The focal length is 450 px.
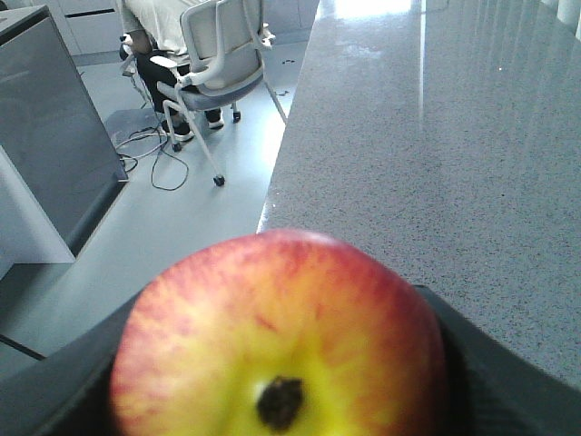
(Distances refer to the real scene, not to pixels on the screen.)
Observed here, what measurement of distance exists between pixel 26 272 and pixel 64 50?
39.77 inches

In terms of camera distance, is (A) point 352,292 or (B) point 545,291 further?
(B) point 545,291

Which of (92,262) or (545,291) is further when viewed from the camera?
(92,262)

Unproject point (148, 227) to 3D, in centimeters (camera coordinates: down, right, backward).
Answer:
(11.0, -66.9, -214.1)

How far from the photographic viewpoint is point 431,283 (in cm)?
57.3

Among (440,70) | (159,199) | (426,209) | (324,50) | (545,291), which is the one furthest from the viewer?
(159,199)

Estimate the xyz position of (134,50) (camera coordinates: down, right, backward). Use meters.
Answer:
(-0.830, -0.827, -2.421)

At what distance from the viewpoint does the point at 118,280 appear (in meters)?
1.897

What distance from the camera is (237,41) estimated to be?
6.568 ft

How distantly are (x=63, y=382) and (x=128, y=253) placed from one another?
2.070 m

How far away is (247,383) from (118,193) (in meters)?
2.516

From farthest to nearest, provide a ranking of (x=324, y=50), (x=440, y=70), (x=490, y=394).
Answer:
(x=324, y=50), (x=440, y=70), (x=490, y=394)

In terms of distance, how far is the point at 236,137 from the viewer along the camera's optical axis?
2.669 meters

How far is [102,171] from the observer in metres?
2.294

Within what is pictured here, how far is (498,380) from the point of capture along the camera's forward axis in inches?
2.96

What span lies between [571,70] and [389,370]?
3.522 ft

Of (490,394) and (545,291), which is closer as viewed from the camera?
(490,394)

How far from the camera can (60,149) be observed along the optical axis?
1986mm

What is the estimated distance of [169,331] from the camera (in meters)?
0.079

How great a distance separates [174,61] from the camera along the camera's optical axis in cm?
205.2

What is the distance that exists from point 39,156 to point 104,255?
50.3 centimetres

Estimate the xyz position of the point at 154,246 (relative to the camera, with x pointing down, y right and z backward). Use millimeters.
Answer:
(190, -605, -2028)
